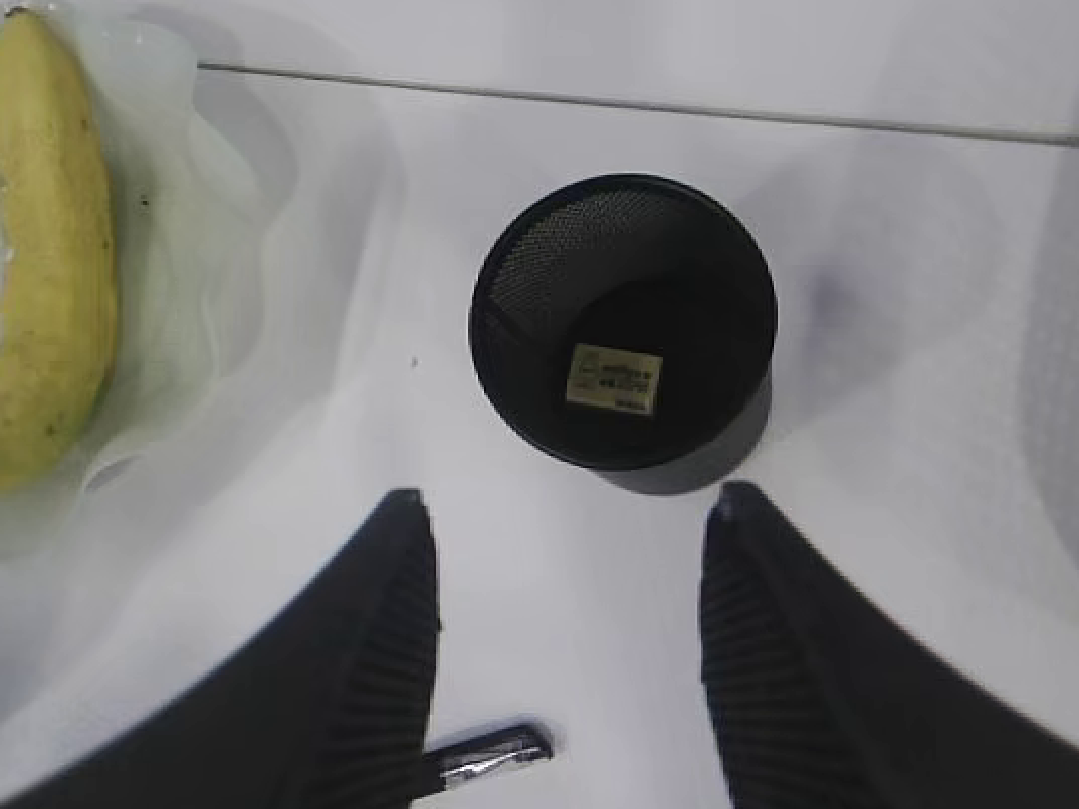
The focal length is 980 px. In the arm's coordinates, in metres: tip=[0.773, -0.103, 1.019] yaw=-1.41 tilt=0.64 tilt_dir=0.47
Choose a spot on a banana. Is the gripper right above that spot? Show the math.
Banana: at (29, 416)
Going straight down, the gripper lands at: (697, 495)
Error right in the image ~ -0.235 m
Error up in the image ~ 0.030 m
Image right, in the arm's axes = (cos(yaw), sin(yaw)) = (cos(-1.41), sin(-1.41)) = (0.160, -0.987)
Image up, in the arm's axes = (-sin(yaw), cos(yaw)) = (0.987, 0.160)
Move = error right * image right + error up * image up = -0.235 * (0.160, -0.987) + 0.030 * (0.987, 0.160) = (-0.008, 0.237) m
New position = tip + move = (0.773, -0.103) + (-0.008, 0.237) = (0.765, 0.134) m
Distance to move = sqrt((-0.008)**2 + 0.237**2) = 0.237 m
Lined up (within 0.02 m)? 0.237 >= 0.02, so no
